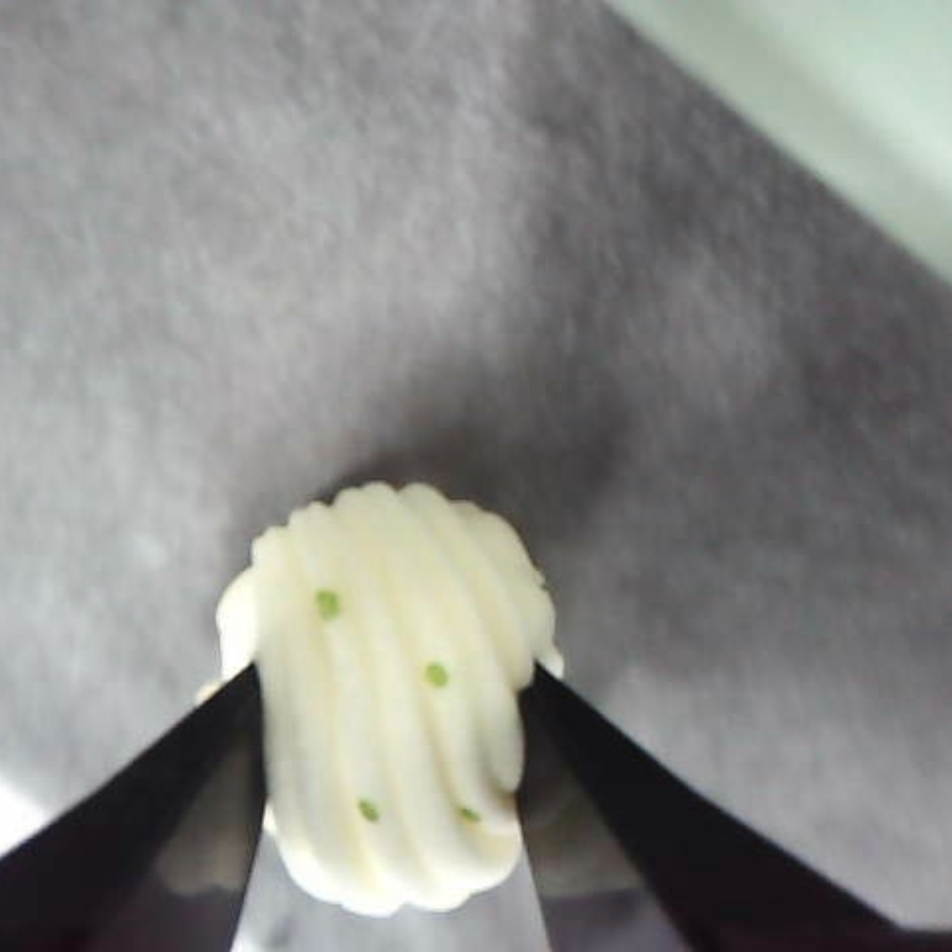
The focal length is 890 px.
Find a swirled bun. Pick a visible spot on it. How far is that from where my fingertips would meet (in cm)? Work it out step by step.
Where the fingertips would meet: pixel (394, 688), depth ≈ 12.3 cm
Swirled bun: pixel (389, 685), depth ≈ 10.5 cm
Forward = object depth - fingertip depth = 10.5 - 12.3 = -1.8 cm
Right of the fingertips ≈ -0.1 cm
Down from the fingertips ≈ -0.5 cm
Straight-line distance = sqrt(forward^2 + right^2 + down^2) = sqrt((-1.8)^2 + (-0.1)^2 + (-0.5)^2) = 1.9 cm
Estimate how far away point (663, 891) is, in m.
0.070
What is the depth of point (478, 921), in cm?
15.2
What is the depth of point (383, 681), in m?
0.105
